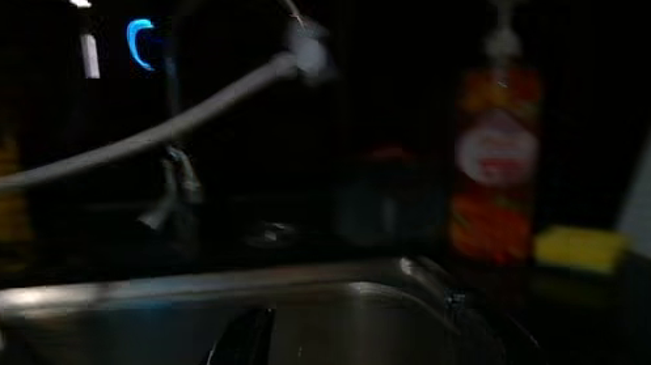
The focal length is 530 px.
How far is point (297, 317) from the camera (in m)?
0.63
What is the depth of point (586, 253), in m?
0.56
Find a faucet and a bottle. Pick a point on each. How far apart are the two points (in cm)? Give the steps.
Faucet: pixel (182, 194), depth ~ 59.7 cm
Bottle: pixel (497, 144), depth ~ 57.3 cm
Difference in the image plane ~ 34.8 cm
Depth difference = 59.7 - 57.3 = 2.4 cm
Distance = sqrt(difference in the image plane**2 + depth difference**2) = sqrt(34.8**2 + 2.4**2) = 34.9 cm
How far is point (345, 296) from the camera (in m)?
0.63
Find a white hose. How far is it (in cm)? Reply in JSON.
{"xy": [282, 66], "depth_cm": 52.0}
